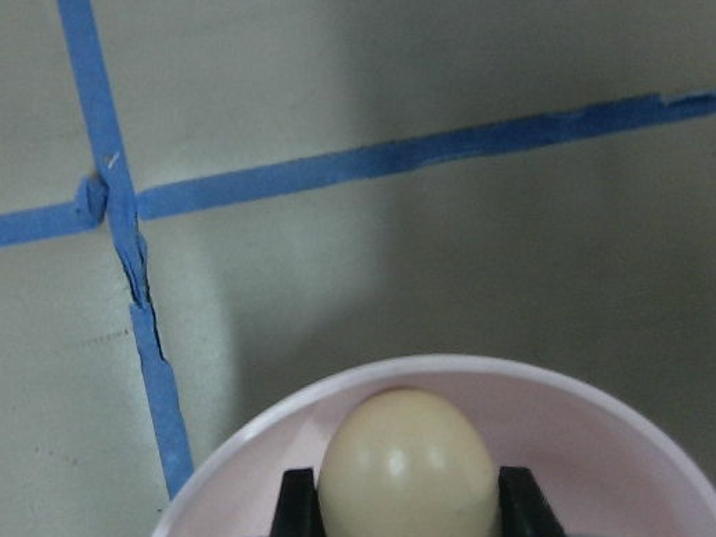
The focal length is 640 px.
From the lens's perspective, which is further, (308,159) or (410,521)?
(308,159)

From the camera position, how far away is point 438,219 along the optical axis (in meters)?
0.208

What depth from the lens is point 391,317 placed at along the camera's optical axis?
21.0 cm

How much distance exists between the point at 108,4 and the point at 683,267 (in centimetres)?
20.2

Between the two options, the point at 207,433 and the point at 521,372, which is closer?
the point at 521,372

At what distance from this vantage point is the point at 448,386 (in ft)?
0.550

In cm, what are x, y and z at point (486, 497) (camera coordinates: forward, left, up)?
(13.9, -2.8, -5.0)

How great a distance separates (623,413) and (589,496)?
2.24 inches

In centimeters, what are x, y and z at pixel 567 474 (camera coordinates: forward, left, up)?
(19.1, -6.2, -6.1)

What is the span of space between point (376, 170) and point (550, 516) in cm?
11.6

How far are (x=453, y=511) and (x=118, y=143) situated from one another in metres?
0.147

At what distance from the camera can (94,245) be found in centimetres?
20.4

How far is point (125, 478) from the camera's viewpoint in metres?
0.211

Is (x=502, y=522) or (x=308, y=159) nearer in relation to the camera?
(x=502, y=522)

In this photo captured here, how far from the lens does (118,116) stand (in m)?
0.201

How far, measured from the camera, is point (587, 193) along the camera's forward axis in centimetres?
21.0

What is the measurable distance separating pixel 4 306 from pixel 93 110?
69 mm

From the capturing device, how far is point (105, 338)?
0.678ft

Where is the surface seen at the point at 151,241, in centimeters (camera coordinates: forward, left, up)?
(20.5, 6.6, 0.9)

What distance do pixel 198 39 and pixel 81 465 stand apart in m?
0.143

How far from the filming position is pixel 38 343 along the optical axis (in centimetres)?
20.6
